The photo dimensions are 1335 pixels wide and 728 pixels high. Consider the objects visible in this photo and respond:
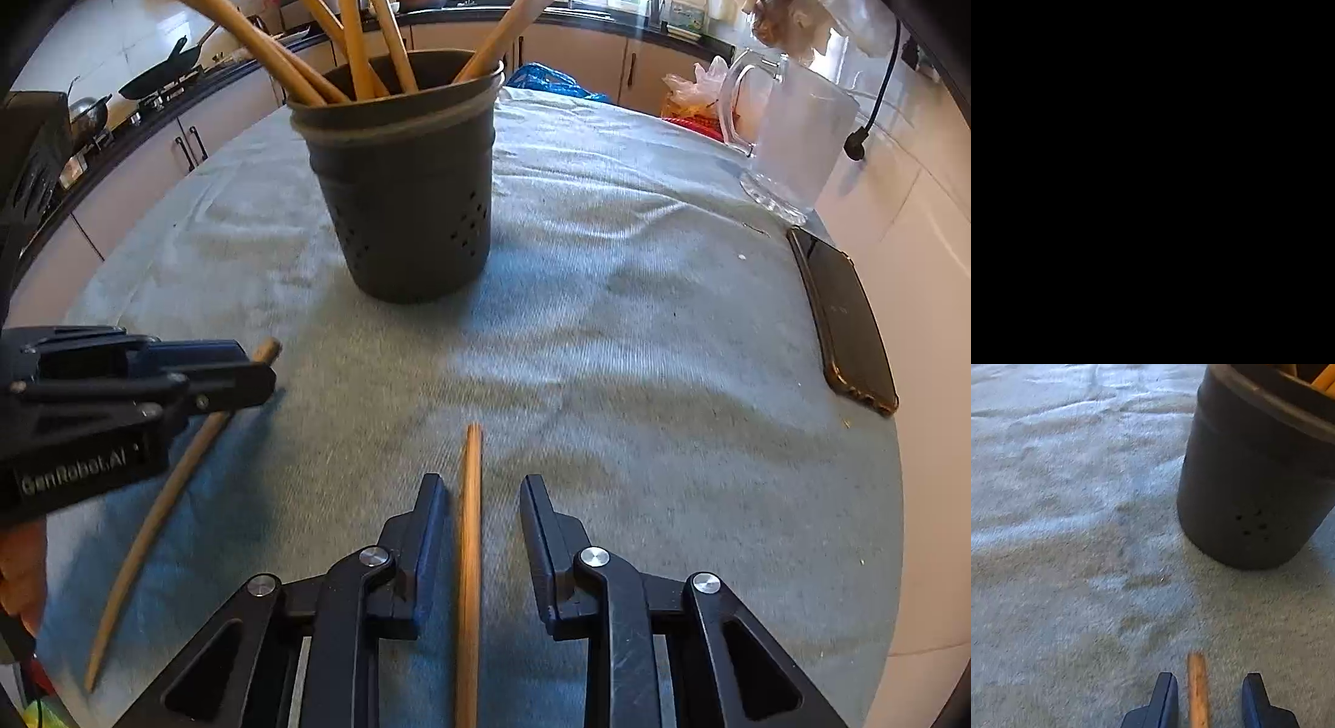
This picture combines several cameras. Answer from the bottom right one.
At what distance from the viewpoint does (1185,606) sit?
0.144m

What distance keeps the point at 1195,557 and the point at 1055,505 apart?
0.276 feet

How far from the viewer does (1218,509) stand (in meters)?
0.135

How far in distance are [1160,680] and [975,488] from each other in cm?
16.6

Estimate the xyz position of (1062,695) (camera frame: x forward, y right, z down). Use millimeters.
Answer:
(118, -39, 59)

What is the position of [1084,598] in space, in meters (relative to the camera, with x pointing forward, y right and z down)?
(0.144, -0.032, 0.023)

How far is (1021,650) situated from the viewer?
12.9 cm

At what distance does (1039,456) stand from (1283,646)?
18.6 centimetres

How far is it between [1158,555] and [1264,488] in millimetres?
65

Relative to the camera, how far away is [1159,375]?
277mm

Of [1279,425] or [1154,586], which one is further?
[1154,586]

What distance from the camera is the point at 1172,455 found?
204mm

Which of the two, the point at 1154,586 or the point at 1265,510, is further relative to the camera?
the point at 1154,586

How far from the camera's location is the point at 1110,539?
0.536 ft

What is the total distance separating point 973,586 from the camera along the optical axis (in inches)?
5.74

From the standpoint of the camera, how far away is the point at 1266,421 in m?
0.091

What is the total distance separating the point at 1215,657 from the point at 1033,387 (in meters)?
0.278

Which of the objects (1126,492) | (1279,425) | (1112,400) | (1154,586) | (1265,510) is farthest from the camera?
(1112,400)

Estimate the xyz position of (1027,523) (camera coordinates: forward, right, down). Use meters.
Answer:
(0.169, -0.069, -0.014)

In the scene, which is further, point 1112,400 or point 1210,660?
point 1112,400

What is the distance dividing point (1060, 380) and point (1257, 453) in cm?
24.6

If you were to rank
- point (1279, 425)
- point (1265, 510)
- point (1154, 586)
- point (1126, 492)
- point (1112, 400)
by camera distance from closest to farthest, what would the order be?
1. point (1279, 425)
2. point (1265, 510)
3. point (1154, 586)
4. point (1126, 492)
5. point (1112, 400)

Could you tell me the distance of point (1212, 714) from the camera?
4.54 inches
